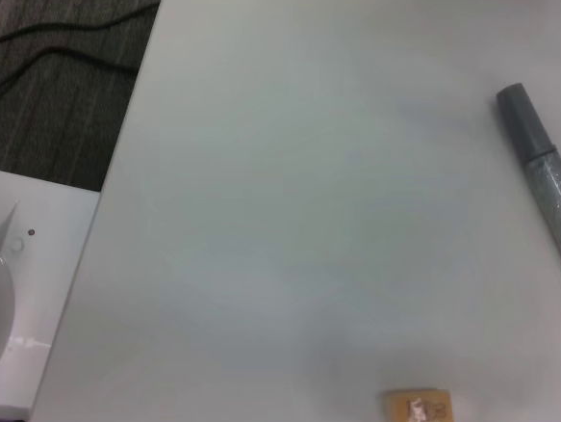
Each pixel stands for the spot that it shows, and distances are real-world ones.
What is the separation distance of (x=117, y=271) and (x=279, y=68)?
0.110 metres

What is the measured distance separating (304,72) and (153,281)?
0.364 ft

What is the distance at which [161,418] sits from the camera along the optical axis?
8.39 inches

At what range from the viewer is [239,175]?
0.241m

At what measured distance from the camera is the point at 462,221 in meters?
0.244

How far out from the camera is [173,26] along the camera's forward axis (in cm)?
25.8

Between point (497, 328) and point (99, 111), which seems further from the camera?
point (99, 111)

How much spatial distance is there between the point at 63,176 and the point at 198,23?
2.980 feet

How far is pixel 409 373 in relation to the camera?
0.736 ft

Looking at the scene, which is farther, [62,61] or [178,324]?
[62,61]

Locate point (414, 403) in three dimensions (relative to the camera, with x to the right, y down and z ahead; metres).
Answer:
(0.048, 0.069, 0.212)

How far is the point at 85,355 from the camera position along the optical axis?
8.54 inches

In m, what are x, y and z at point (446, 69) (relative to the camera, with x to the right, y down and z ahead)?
(0.076, -0.064, 0.266)

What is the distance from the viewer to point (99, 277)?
0.737 feet

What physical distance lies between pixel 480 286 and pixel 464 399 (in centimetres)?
4.4

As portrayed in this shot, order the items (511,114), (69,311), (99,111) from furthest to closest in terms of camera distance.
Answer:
(99,111) > (511,114) > (69,311)

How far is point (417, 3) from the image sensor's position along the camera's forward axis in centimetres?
27.5
